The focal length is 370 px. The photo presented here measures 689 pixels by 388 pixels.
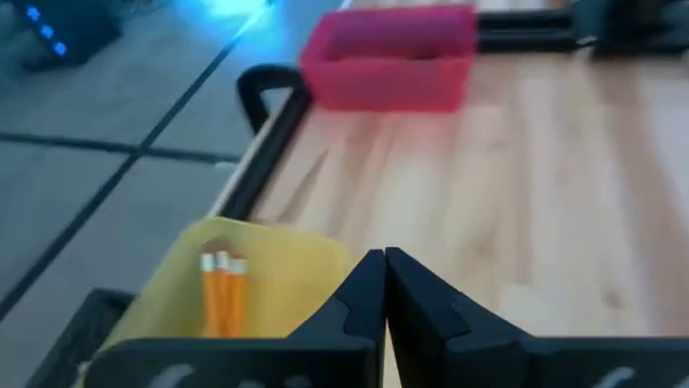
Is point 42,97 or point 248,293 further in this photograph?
point 42,97

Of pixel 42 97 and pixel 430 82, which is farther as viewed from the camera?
pixel 42 97

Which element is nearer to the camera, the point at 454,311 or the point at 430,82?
the point at 454,311

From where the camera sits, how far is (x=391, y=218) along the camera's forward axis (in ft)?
1.080

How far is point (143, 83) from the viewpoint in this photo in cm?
234.4

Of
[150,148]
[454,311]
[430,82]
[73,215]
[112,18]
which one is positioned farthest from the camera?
[112,18]

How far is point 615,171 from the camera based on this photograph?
321 mm

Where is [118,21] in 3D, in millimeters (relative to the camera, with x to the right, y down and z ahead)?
(-1776, -1356, 2925)

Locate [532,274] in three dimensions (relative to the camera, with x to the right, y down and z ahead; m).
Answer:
(0.140, 0.060, 0.273)

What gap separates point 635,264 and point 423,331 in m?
0.281

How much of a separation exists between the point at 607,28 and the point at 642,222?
0.256 m

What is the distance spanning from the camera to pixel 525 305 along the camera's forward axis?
260 millimetres

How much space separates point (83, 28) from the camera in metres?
2.642

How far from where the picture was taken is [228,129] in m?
1.886

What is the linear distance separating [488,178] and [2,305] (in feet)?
5.994

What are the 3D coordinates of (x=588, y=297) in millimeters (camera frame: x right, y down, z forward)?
(171, 73, 255)

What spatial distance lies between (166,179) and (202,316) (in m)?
1.600

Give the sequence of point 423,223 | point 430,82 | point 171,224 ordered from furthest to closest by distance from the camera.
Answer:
point 171,224 > point 430,82 > point 423,223

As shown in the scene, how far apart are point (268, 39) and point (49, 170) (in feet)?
4.759

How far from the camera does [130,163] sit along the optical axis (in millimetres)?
1835

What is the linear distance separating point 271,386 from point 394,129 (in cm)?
38.6

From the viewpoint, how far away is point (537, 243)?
289mm

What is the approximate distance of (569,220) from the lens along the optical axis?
0.298 meters
